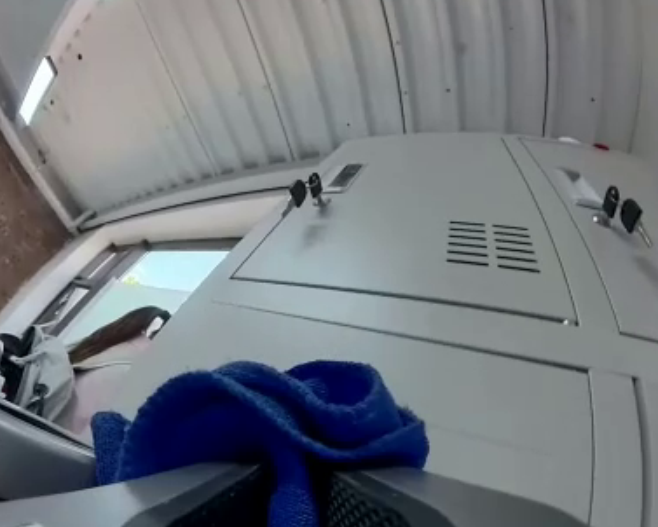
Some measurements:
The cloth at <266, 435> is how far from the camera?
Around 8.0cm
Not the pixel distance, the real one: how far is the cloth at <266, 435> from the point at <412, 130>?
Around 165.3cm
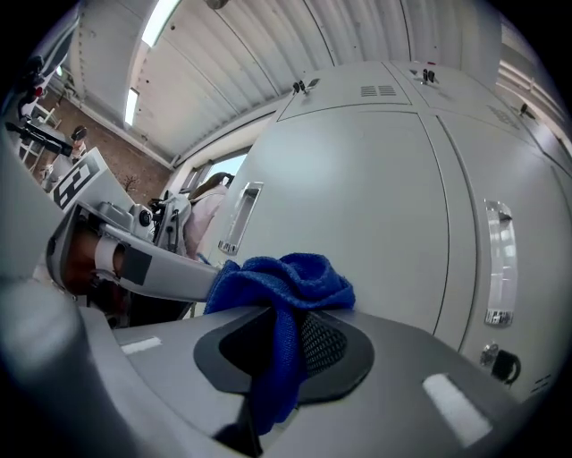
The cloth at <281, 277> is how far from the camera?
Around 9.8cm
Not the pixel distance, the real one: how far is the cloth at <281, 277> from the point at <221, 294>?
Around 4.7cm
